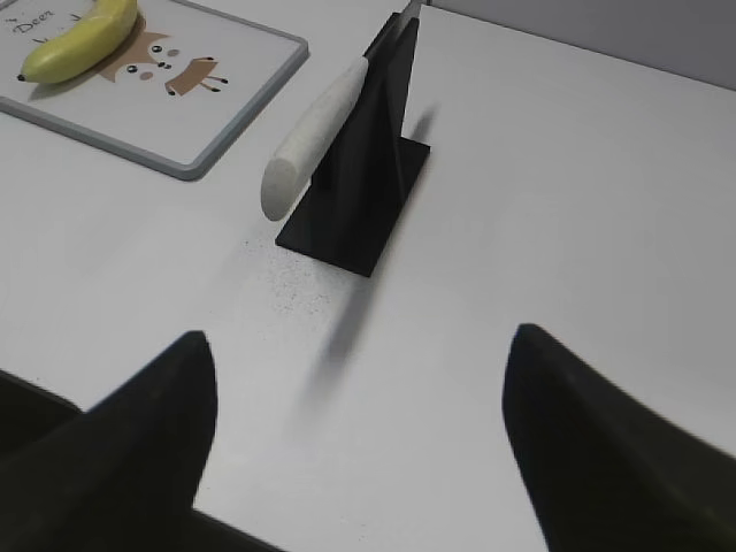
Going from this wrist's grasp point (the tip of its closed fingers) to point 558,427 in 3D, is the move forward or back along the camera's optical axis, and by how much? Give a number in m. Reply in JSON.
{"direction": "back", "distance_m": 0.026}

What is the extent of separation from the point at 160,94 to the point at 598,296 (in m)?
0.413

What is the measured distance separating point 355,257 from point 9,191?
10.72 inches

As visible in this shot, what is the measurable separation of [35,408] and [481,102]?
448 mm

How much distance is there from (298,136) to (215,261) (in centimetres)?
16.4

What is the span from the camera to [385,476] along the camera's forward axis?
1.093ft

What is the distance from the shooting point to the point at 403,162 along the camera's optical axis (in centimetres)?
48.9

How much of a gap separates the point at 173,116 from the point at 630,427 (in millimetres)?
491

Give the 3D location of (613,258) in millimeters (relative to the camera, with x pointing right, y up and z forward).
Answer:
(192, -3, 449)

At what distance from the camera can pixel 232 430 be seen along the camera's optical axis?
341 millimetres

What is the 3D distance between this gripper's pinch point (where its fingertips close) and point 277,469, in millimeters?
237

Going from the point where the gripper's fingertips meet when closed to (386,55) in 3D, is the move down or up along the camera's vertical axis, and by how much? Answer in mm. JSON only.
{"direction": "up", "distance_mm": 158}

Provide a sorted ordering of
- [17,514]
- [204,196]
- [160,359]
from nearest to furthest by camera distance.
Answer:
[17,514] → [160,359] → [204,196]

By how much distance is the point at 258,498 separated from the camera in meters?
0.320

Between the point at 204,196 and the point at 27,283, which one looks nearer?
the point at 27,283

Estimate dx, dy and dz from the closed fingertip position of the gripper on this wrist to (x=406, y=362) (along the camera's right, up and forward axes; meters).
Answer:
(0.025, -0.047, 0.257)

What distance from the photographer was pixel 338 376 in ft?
1.209

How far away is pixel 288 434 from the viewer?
0.343m

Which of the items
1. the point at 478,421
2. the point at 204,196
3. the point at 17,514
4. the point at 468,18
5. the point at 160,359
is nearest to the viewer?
the point at 17,514

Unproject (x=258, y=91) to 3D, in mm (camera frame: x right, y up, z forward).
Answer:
(-105, 153, 530)

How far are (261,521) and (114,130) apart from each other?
1.126ft

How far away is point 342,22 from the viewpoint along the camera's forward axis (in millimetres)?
622

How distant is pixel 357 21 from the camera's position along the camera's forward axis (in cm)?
62.6

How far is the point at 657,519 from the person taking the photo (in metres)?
0.065

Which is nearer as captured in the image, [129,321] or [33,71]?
[129,321]

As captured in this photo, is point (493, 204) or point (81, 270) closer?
point (81, 270)

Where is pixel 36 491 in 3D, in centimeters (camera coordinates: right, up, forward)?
(-3.9, -2.7, 6.5)
